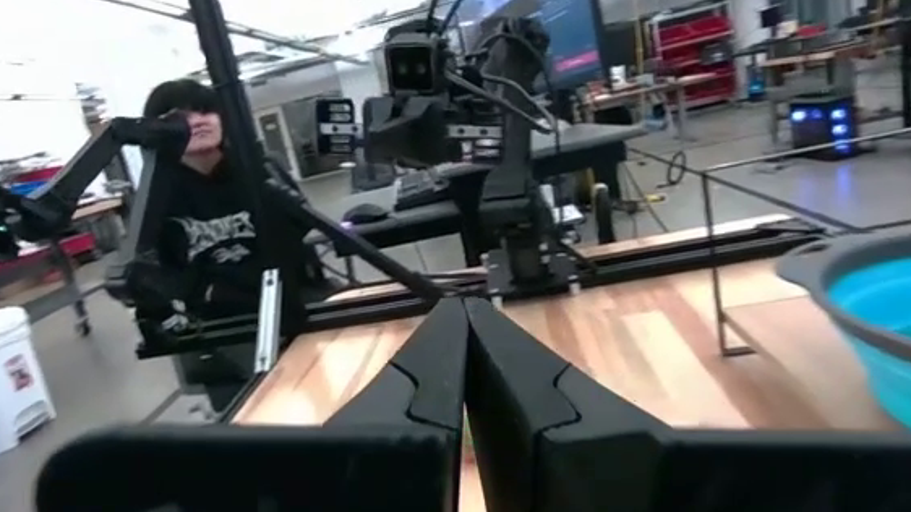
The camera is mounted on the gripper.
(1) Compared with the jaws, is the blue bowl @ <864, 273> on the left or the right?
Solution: Should be right.
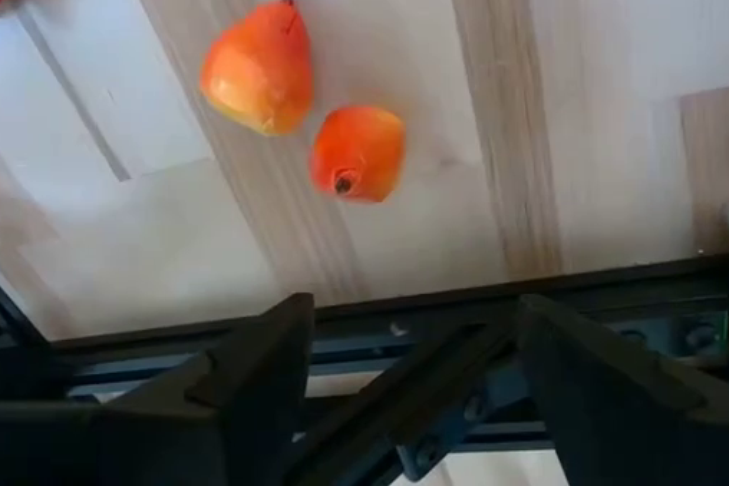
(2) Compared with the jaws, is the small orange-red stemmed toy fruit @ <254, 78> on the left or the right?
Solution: Should be left.
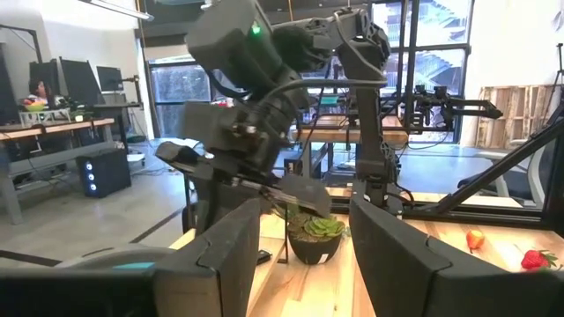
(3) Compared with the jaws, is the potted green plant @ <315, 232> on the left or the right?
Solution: Should be right.
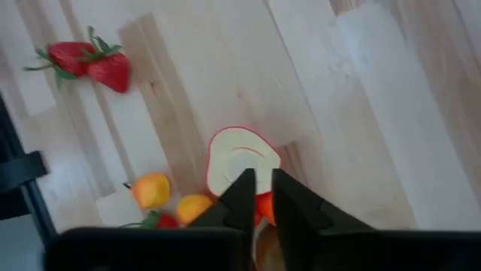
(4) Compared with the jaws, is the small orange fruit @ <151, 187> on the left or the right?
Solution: Should be left.
